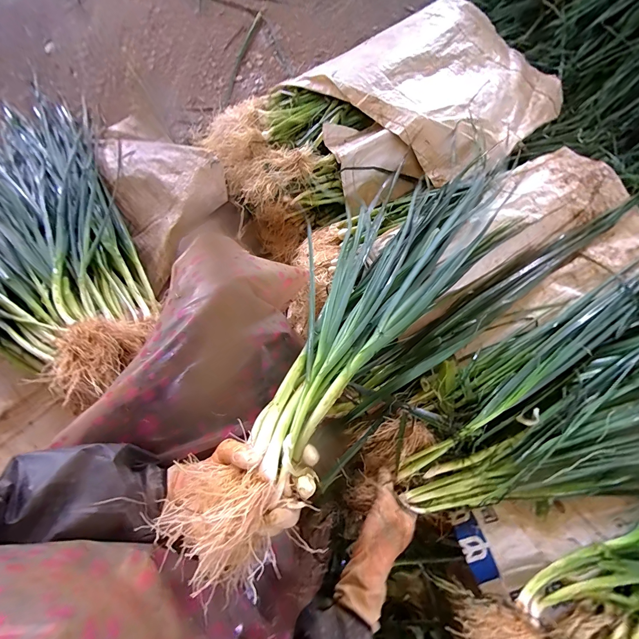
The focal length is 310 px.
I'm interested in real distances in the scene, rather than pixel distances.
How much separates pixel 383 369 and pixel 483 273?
0.881 feet

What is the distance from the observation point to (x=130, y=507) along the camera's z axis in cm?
30.5

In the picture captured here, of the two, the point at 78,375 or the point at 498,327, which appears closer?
the point at 78,375

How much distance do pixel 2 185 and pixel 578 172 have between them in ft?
4.130

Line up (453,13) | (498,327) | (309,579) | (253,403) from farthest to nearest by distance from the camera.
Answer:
(453,13) → (498,327) → (309,579) → (253,403)

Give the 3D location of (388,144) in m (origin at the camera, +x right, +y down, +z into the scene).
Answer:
(0.155, -0.395, 0.706)

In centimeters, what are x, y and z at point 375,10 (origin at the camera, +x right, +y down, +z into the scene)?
(16.7, -92.6, 93.8)

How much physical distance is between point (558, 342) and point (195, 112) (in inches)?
40.13

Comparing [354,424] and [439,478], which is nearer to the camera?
[439,478]

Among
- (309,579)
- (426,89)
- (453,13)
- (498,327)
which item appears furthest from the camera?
(453,13)

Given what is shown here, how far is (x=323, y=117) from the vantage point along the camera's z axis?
736 mm

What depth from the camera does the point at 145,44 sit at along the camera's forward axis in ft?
3.034

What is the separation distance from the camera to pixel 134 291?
0.663m

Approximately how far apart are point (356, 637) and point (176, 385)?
332 millimetres

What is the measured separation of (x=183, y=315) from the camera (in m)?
0.381

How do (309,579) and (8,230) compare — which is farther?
(8,230)

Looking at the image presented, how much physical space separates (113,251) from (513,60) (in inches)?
43.93

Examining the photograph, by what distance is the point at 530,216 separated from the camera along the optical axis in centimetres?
59.9

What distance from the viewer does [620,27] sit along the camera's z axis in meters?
0.800

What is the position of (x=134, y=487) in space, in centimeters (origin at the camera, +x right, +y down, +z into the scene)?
(-18.5, 16.8, 31.4)

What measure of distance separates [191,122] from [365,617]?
109.6 centimetres

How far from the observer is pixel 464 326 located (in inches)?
21.58

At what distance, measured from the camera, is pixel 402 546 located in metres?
0.411
